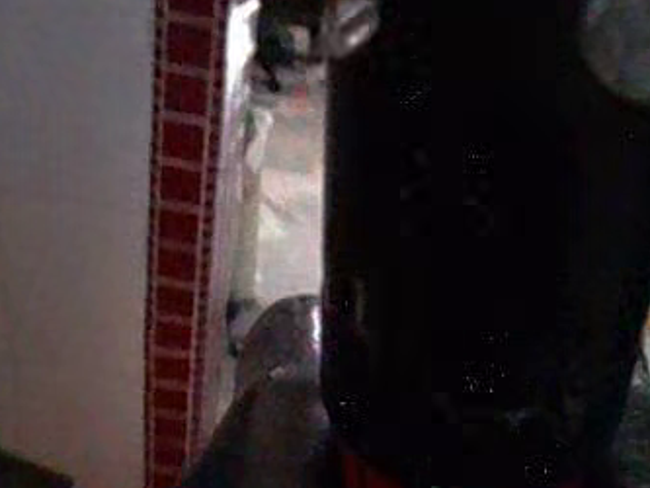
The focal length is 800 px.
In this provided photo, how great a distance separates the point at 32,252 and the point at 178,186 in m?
0.205

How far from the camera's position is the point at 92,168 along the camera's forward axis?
2.824 feet

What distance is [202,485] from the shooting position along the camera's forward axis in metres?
0.068

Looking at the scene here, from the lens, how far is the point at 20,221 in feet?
2.971

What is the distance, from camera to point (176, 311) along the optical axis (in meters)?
0.911

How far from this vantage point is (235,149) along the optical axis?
94.2 cm

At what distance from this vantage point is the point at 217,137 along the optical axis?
2.694ft

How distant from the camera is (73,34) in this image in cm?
79.5

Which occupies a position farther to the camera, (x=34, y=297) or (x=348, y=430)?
(x=34, y=297)

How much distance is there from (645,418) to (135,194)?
0.832 metres

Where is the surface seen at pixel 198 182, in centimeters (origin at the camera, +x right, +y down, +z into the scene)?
(-13.0, -6.3, 84.2)

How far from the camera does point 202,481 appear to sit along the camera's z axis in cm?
7.0

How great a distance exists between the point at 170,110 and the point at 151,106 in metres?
0.021

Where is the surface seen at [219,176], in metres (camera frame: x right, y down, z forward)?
(-0.110, -0.070, 0.855)

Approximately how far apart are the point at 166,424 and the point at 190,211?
29.2 cm

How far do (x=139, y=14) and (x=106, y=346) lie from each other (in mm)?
395

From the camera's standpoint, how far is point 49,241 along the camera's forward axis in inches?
35.88

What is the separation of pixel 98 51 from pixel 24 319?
0.349 metres

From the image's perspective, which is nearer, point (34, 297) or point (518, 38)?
point (518, 38)

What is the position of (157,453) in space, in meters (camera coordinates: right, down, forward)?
(-0.213, 0.267, 1.015)
